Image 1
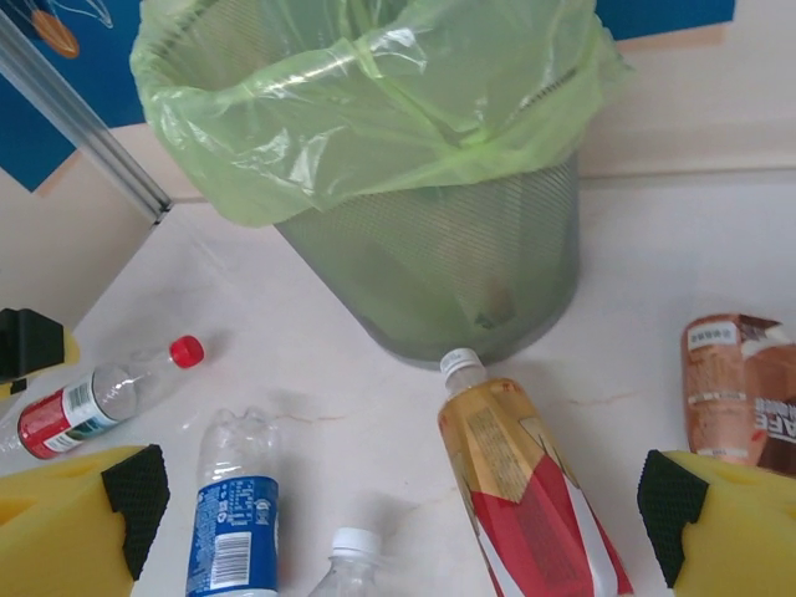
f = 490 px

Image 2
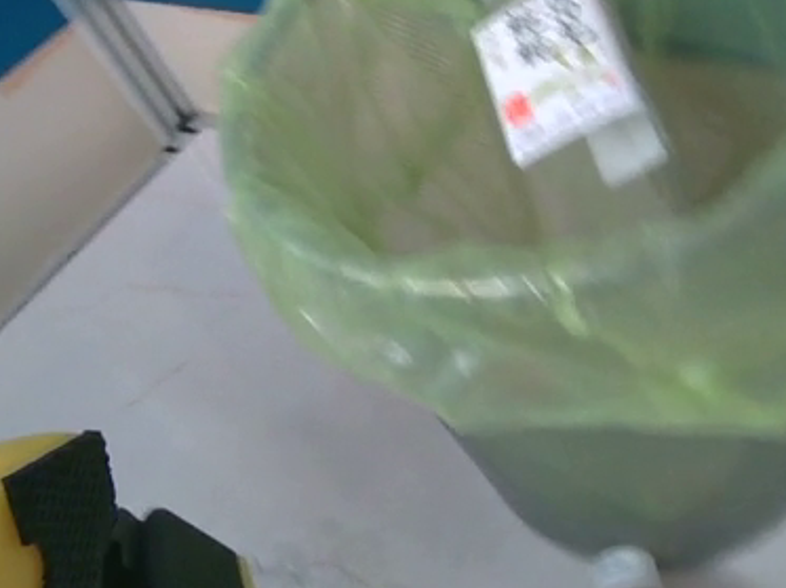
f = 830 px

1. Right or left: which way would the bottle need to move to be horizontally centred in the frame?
left
